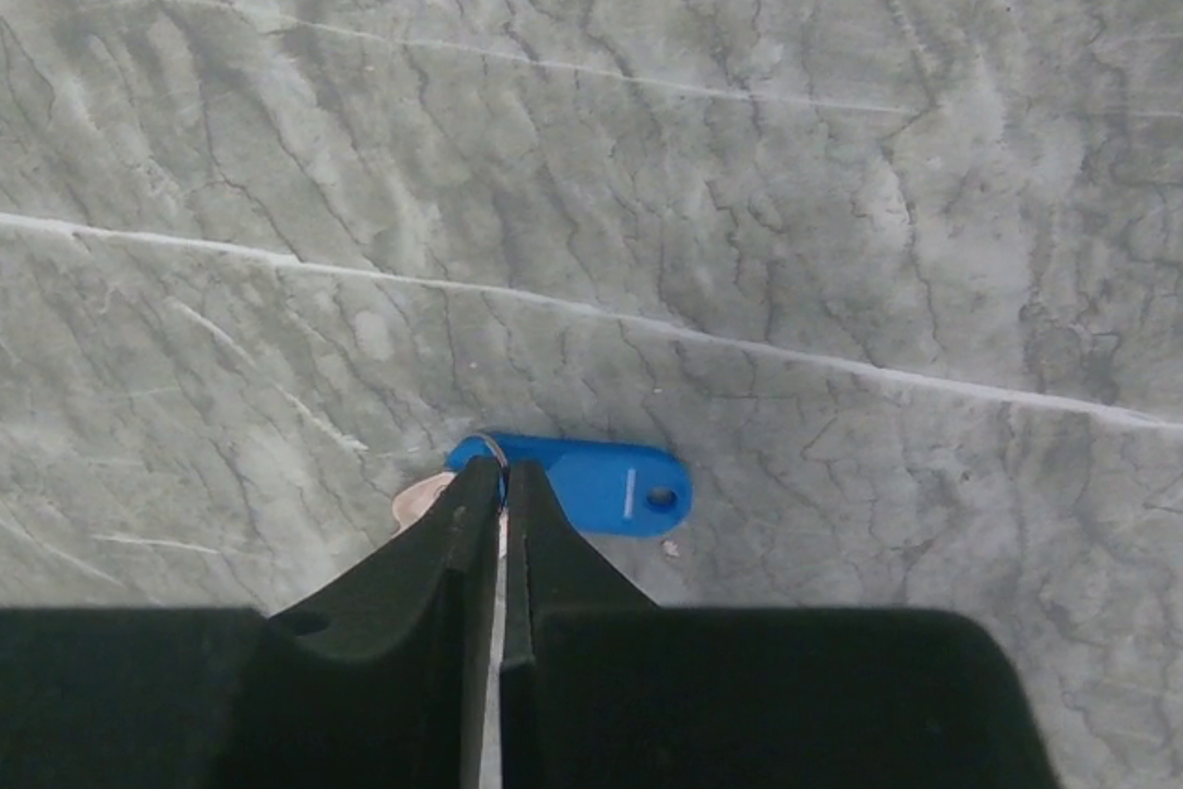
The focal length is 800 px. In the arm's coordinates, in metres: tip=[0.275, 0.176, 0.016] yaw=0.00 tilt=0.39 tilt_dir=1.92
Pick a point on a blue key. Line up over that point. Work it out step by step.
Blue key: pixel (618, 483)
Where the gripper would land: (509, 444)
Offset right in the picture ≈ 0.021 m
Offset up in the picture ≈ -0.005 m
Picture right, in the arm's axes = (cos(yaw), sin(yaw)) = (cos(0.00), sin(0.00)) = (1.000, 0.000)
Picture up, in the arm's axes = (-sin(yaw), cos(yaw)) = (0.000, 1.000)
Move = offset right · picture right + offset up · picture up = 0.021 · (1.000, 0.000) + (-0.005) · (0.000, 1.000) = (0.021, -0.005) m
Goal = tip + move = (0.275, 0.176) + (0.021, -0.005) = (0.296, 0.171) m
Distance to move = √(0.021² + (-0.005)²) = 0.022 m
Already lined up (within 0.02 m)? 0.022 ≥ 0.02, so no
